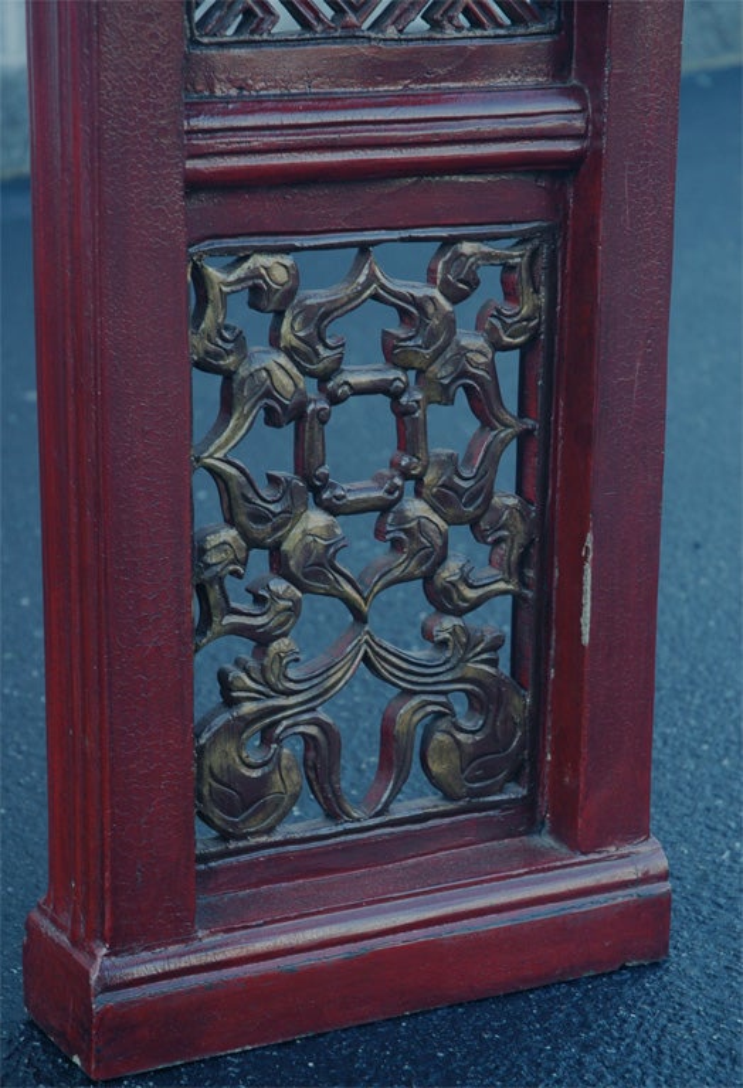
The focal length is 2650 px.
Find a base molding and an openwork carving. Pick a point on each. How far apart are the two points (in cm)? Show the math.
Base molding: at (348, 961), depth: about 116.7 cm
Openwork carving: at (319, 540), depth: about 115.0 cm
Difference in the image plane: about 18.6 cm
Depth difference = 116.7 - 115.0 = 1.7 cm
Total distance = sqrt(difference in the image plane^2 + depth difference^2) = sqrt(18.6^2 + 1.7^2) = 18.7 cm
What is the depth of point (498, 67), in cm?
111.2
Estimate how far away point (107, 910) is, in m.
1.127
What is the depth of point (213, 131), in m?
1.058
